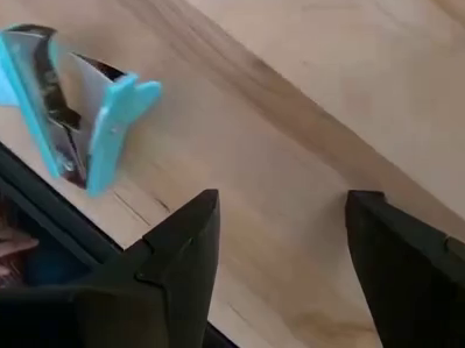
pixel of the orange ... no orange in this image
teal staple remover in frame ... YES
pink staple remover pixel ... no pink staple remover in view
